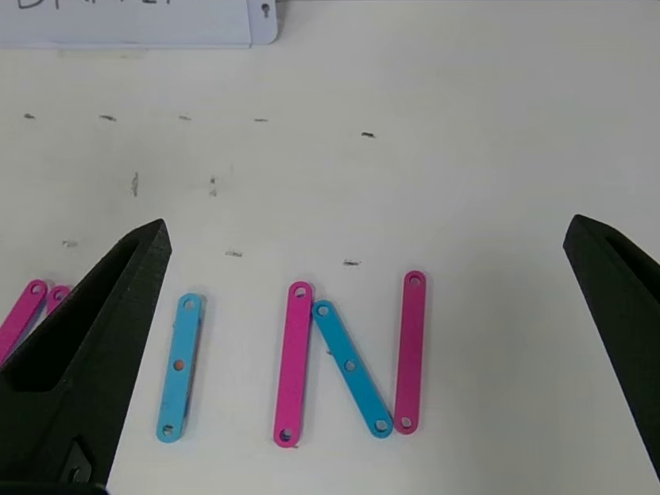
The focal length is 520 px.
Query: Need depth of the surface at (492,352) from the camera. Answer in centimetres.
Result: 40.1
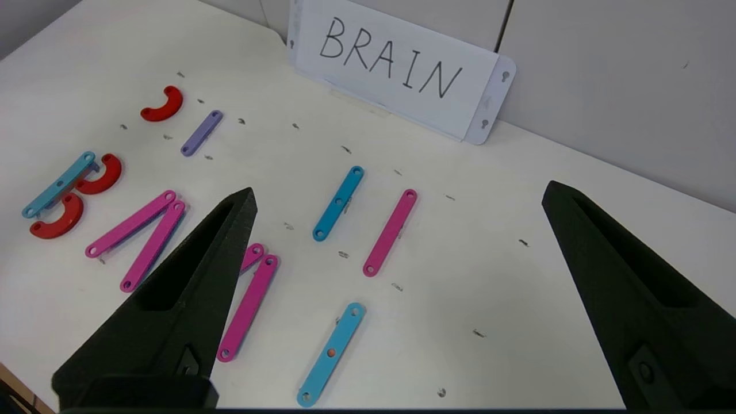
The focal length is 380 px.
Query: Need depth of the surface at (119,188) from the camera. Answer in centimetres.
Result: 52.5
